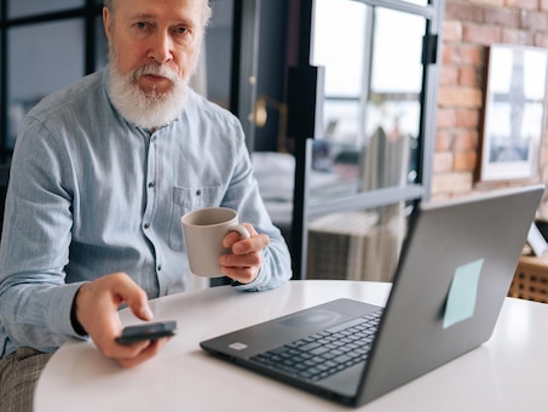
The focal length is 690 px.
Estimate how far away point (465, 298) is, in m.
0.880
